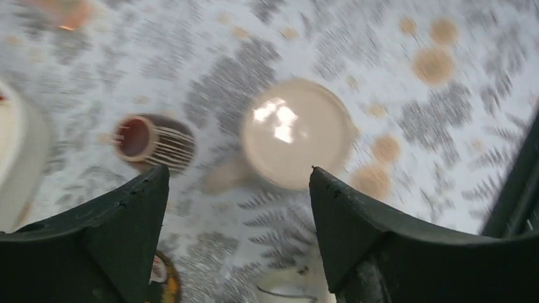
Want the small brown striped mug at [154, 141] farther from the image centre? Push it from which side, left or right?
right
If the camera turned away from the small brown striped mug at [154, 141] by mistake, from which edge of the view would the small brown striped mug at [154, 141] leave, left or right?
left
